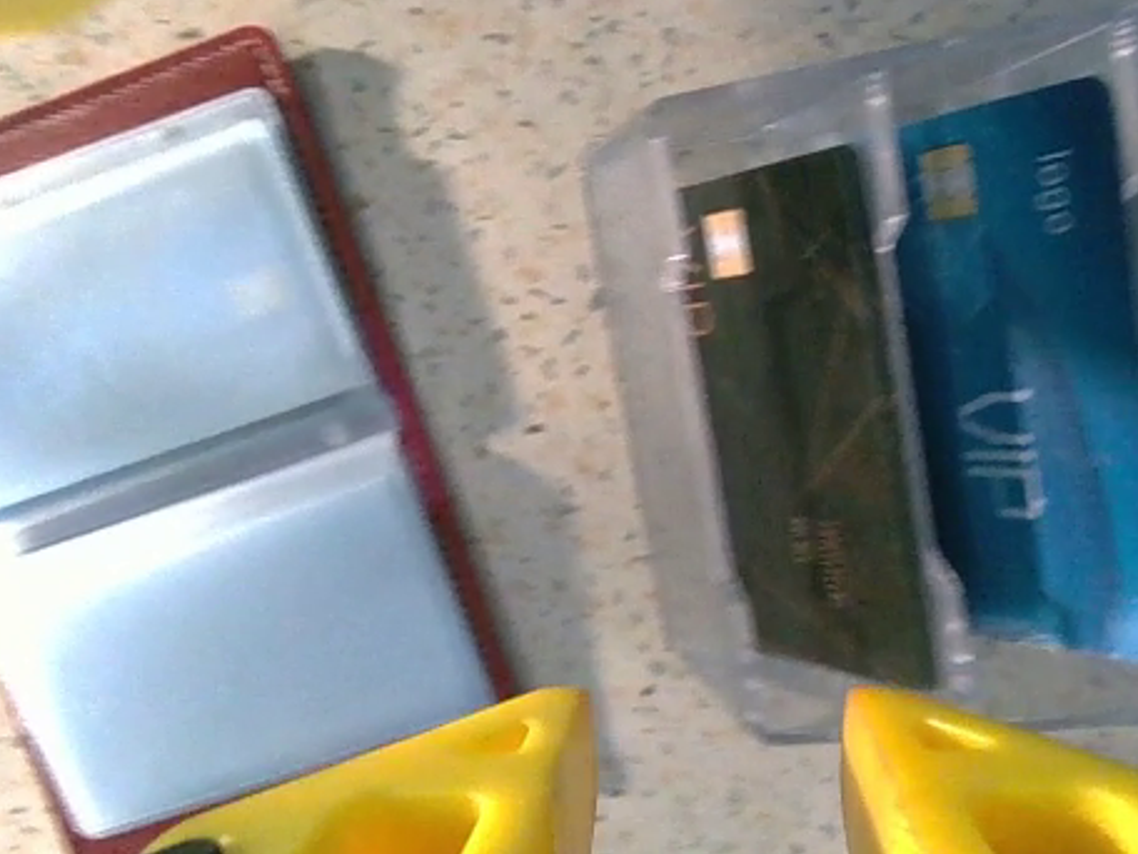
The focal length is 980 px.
Report the depth value at the dark credit card at (784, 300). 15.8 cm.
How long is the dark credit card at (784, 300)? 8.5 cm.
Where along the depth axis is the red stitched card holder at (168, 440), counting from the camera? 19.2 cm.
